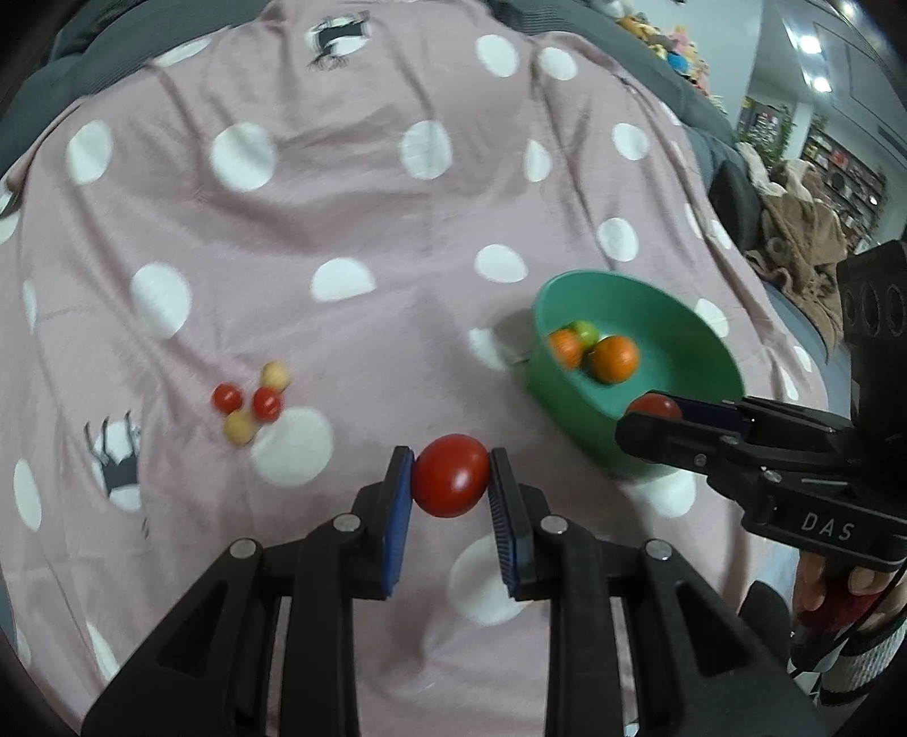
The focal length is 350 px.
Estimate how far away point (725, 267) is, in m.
0.45
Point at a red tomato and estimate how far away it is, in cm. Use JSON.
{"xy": [451, 478], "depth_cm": 10.6}
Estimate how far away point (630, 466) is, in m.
0.21
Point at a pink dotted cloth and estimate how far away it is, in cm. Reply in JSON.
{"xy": [340, 227], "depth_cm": 33.4}
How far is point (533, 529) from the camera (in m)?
0.08
